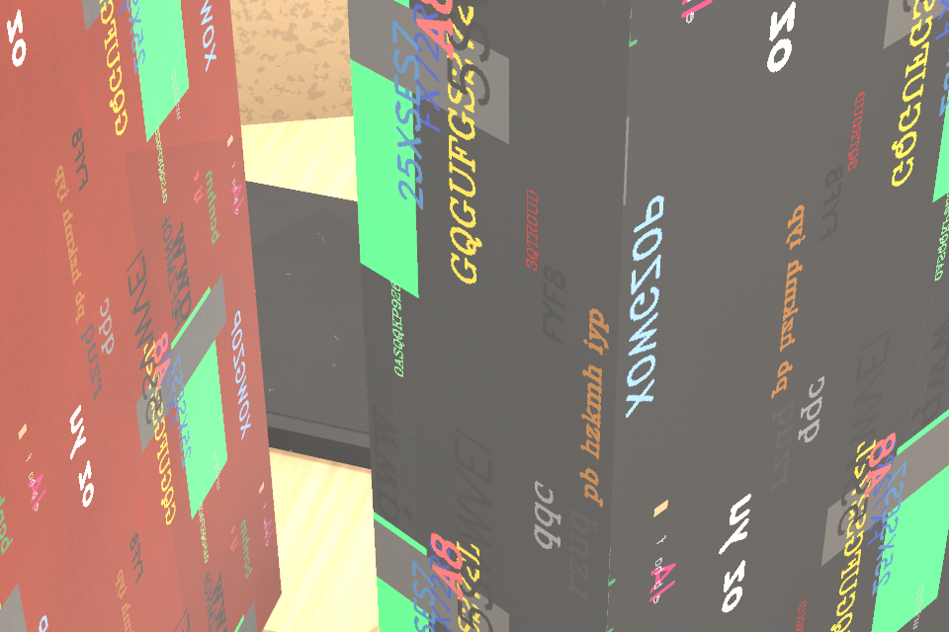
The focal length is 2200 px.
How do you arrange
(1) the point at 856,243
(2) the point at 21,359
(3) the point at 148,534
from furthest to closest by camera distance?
1. (3) the point at 148,534
2. (2) the point at 21,359
3. (1) the point at 856,243

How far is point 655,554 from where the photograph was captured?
236 millimetres

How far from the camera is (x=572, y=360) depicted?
0.218 meters

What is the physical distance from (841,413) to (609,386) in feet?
0.157

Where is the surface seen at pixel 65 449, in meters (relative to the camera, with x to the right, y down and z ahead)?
(-0.051, 0.017, 0.275)

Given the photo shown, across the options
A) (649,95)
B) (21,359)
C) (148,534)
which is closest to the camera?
(649,95)

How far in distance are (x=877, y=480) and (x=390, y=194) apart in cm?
7.8

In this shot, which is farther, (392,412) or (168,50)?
(168,50)

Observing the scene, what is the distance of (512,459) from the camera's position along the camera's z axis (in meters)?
0.234

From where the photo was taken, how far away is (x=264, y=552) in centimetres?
35.9

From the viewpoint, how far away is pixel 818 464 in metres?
0.255

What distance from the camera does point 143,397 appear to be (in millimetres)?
297

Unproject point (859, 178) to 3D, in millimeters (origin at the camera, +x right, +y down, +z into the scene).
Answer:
(41, -15, 232)

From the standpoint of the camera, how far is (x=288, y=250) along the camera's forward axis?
438 millimetres

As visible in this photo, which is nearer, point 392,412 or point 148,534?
point 392,412

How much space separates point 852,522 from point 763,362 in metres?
0.043

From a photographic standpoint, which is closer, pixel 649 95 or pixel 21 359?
pixel 649 95

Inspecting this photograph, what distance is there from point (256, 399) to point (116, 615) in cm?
5.2

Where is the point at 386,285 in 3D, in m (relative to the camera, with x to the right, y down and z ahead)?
(-0.010, -0.003, 0.237)

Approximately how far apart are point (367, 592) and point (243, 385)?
55mm

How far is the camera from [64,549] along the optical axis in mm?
280

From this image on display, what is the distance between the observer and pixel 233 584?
1.139 feet
